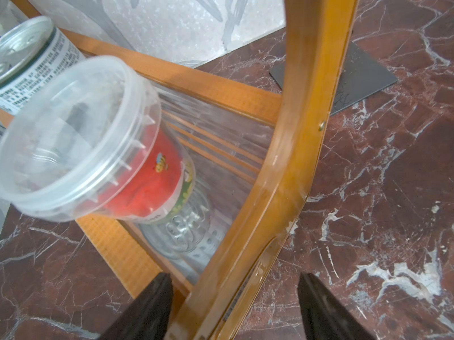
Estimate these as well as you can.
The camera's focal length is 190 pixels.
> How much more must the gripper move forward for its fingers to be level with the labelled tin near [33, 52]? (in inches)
3.4
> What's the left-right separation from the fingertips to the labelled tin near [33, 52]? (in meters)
left 0.138
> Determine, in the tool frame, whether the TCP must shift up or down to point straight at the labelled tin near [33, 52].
up
